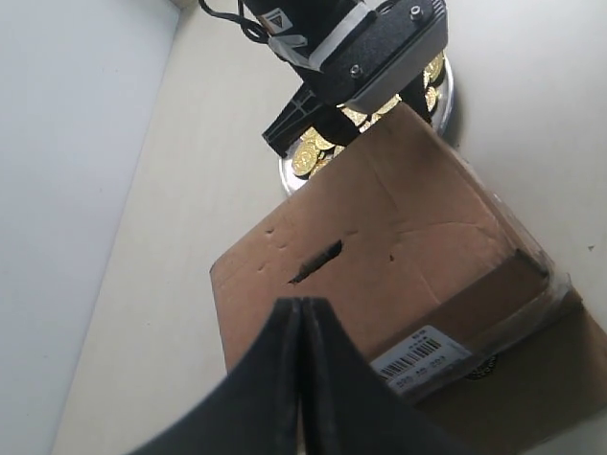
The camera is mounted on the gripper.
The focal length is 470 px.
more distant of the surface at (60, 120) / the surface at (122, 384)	the surface at (60, 120)
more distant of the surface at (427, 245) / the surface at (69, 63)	the surface at (69, 63)
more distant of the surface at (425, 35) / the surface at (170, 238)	the surface at (170, 238)
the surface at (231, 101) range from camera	64.9 centimetres
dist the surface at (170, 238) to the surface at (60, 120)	25.4 centimetres
